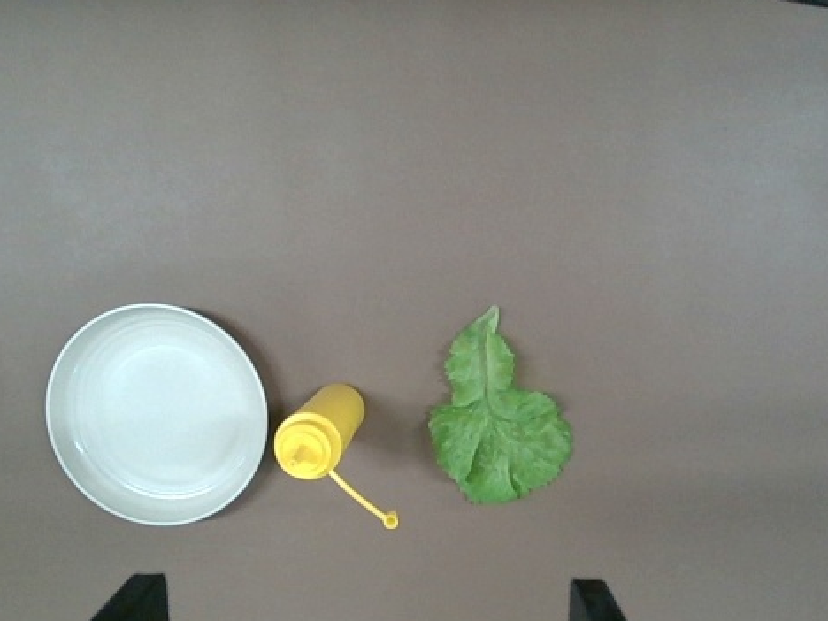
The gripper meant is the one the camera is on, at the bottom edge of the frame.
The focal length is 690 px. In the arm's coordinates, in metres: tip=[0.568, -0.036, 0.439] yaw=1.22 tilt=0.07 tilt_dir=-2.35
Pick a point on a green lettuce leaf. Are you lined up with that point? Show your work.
Green lettuce leaf: at (505, 439)
Spot straight below the gripper: (433, 368)
Gap right in the picture ≈ 0.061 m
Gap up in the picture ≈ -0.060 m
Picture right, in the arm's axes = (cos(yaw), sin(yaw)) = (cos(1.22), sin(1.22)) = (0.344, 0.939)
Picture up, in the arm's axes = (-sin(yaw), cos(yaw)) = (-0.939, 0.344)
Move = gap right · picture right + gap up · picture up = 0.061 · (0.344, 0.939) + (-0.060) · (-0.939, 0.344) = (0.077, 0.037) m
Goal = tip + move = (0.568, -0.036) + (0.077, 0.037) = (0.645, 0.001) m
Length of the move = √(0.077² + 0.037²) = 0.085 m
Lined up (within 0.02 m)? 0.085 ≥ 0.02, so no
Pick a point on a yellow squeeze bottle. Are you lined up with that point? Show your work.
Yellow squeeze bottle: at (312, 439)
Spot straight below the gripper: (433, 368)
Gap right in the picture ≈ -0.078 m
Gap up in the picture ≈ -0.029 m
Picture right, in the arm's axes = (cos(yaw), sin(yaw)) = (cos(1.22), sin(1.22)) = (0.344, 0.939)
Picture up, in the arm's axes = (-sin(yaw), cos(yaw)) = (-0.939, 0.344)
Move = gap right · picture right + gap up · picture up = -0.078 · (0.344, 0.939) + (-0.029) · (-0.939, 0.344) = (0.000, -0.083) m
Goal = tip + move = (0.568, -0.036) + (0.000, -0.083) = (0.568, -0.119) m
Length of the move = √(0.000² + (-0.083)²) = 0.083 m
Lined up (within 0.02 m)? 0.083 ≥ 0.02, so no
